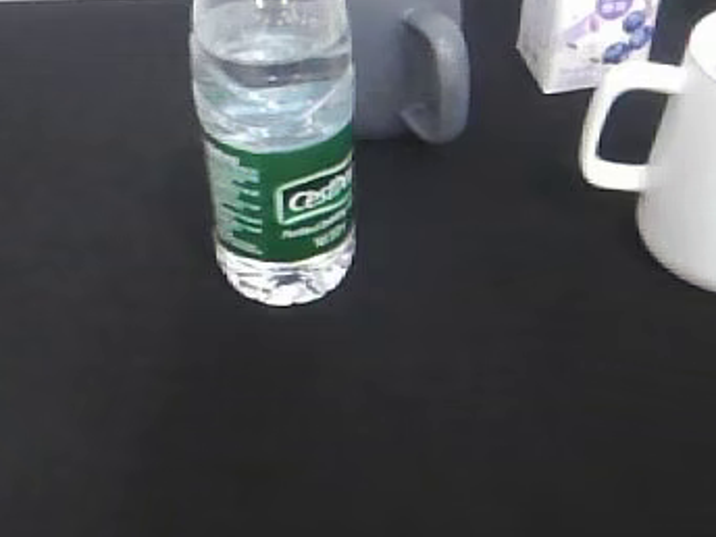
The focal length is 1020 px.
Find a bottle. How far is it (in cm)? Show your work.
Location: (269, 42)
Endpoints: (205, 132), (350, 132)
Size in pixels = 350 - 205 = 145 px
Actual size: about 5.4 cm
Depth = focal length * actual size / size in pixels = 1020 * 5.4 / 145 = 38.0 cm
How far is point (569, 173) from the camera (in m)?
0.487
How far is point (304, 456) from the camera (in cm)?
37.2
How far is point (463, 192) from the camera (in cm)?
48.0
